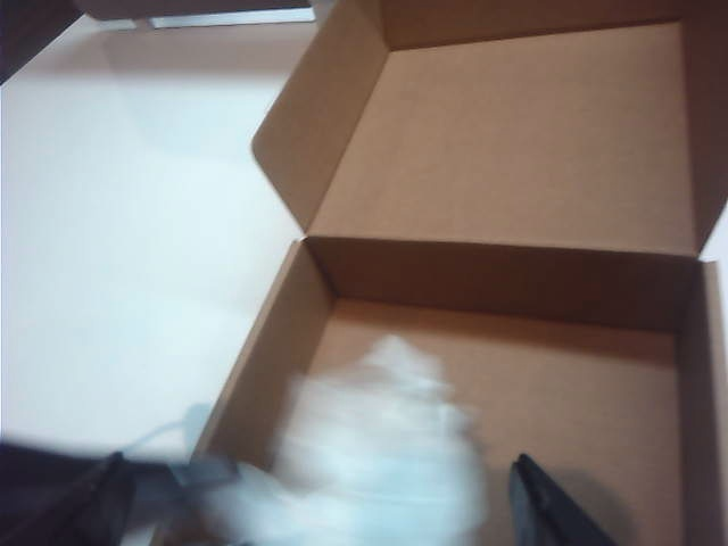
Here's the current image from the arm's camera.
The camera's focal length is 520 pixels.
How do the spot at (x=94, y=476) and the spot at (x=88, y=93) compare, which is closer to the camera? The spot at (x=94, y=476).
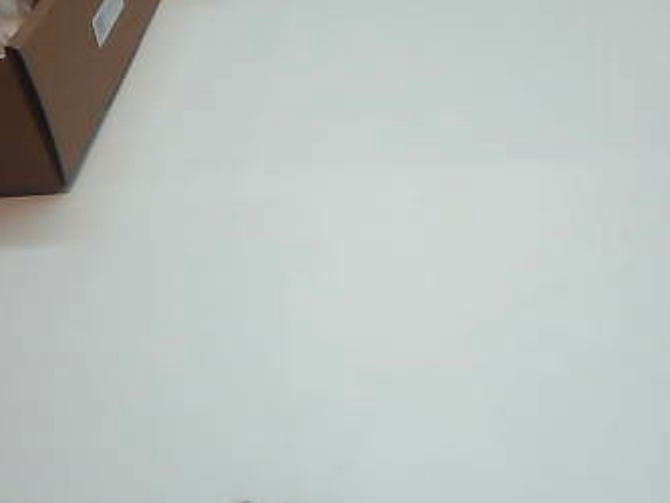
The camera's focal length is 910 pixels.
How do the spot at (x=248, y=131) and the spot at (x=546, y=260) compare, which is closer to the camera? The spot at (x=546, y=260).
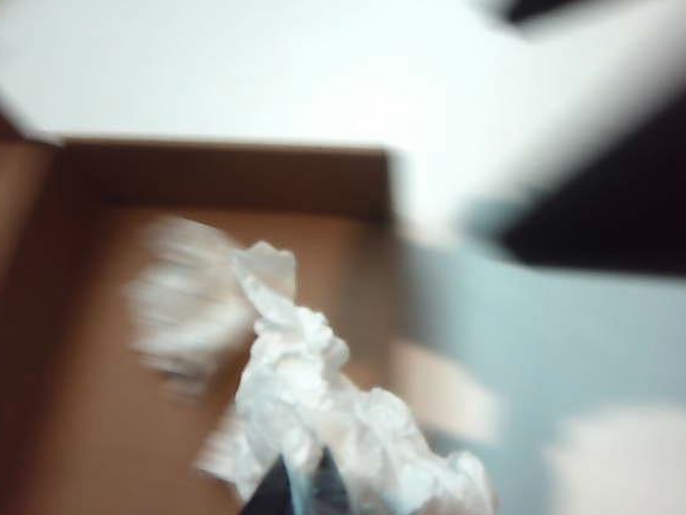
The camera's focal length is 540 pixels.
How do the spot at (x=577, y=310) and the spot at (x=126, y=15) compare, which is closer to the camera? The spot at (x=577, y=310).
